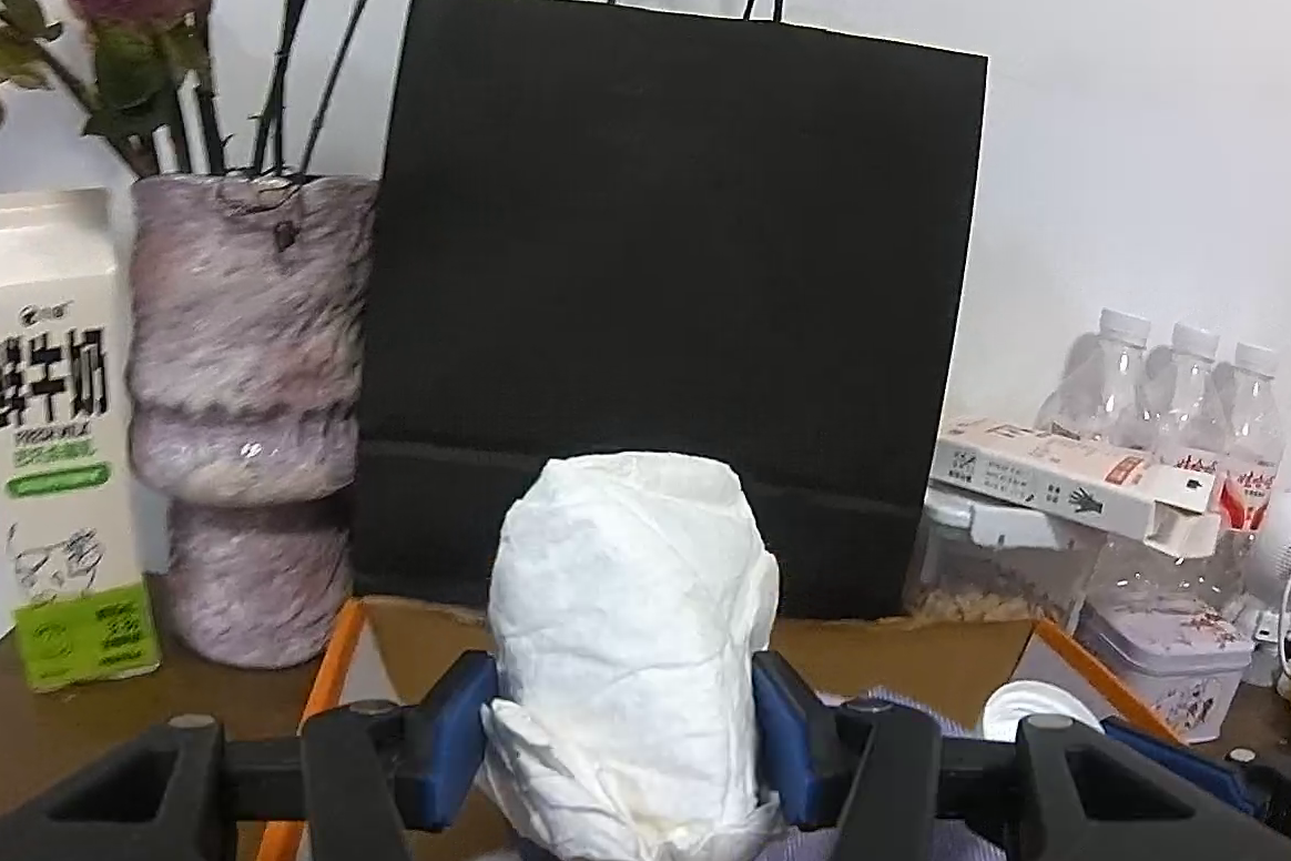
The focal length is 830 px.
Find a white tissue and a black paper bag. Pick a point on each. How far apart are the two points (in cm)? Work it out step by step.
White tissue: at (637, 571), depth ~ 13.0 cm
Black paper bag: at (649, 231), depth ~ 32.7 cm
Gap in the image plane ~ 11.3 cm
Depth gap = 32.7 - 13.0 = 19.7 cm
Straight-line distance = sqrt(gap in the image plane**2 + depth gap**2) = sqrt(11.3**2 + 19.7**2) = 22.7 cm
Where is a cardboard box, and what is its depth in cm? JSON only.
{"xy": [1105, 486], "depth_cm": 33.1}
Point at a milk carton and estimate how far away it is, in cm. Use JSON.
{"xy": [46, 286], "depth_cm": 28.0}
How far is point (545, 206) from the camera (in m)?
0.32
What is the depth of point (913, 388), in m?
0.34
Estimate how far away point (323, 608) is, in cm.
39.0
